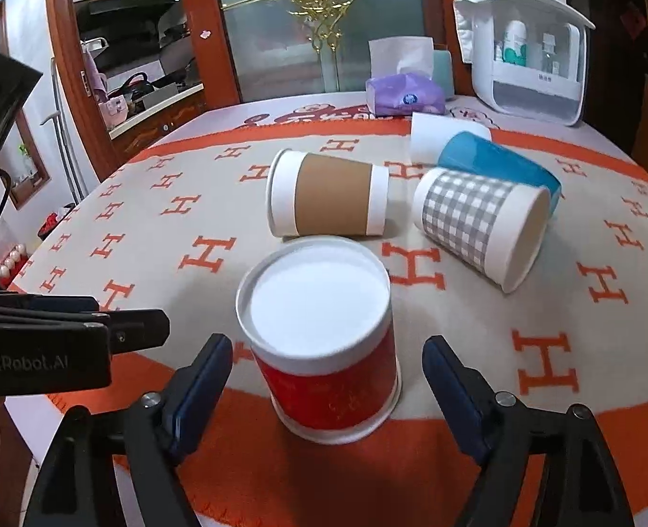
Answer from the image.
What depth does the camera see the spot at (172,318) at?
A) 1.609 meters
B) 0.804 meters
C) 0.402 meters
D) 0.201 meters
D) 0.201 meters
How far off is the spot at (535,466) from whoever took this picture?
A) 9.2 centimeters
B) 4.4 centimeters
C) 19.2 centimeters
A) 9.2 centimeters
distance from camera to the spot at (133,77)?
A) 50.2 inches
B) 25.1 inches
A) 50.2 inches
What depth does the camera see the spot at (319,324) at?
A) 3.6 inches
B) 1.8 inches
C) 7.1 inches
A) 3.6 inches
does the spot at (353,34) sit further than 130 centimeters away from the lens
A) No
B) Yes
A) No
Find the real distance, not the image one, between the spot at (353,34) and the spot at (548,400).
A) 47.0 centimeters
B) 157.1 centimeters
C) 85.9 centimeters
C) 85.9 centimeters
